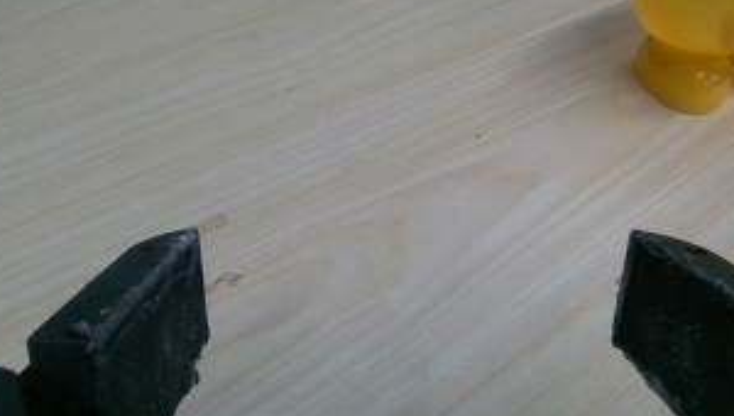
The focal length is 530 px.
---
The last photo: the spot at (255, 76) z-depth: 25cm
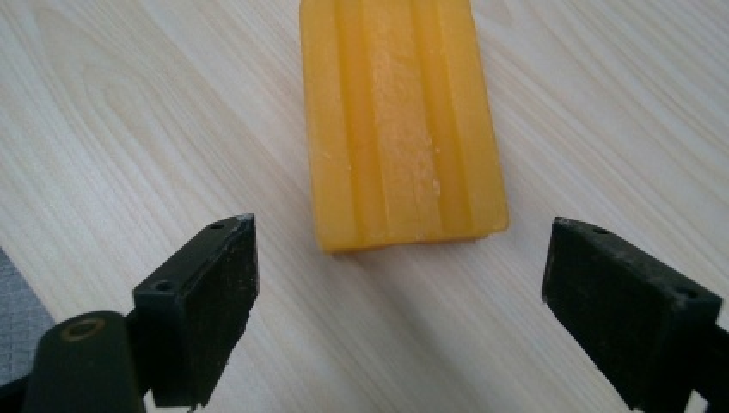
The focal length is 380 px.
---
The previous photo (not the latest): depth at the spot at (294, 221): 19cm
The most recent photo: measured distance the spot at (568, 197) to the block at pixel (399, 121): 9cm
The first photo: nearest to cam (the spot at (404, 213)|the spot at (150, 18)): the spot at (404, 213)
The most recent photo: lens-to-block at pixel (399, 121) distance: 14cm
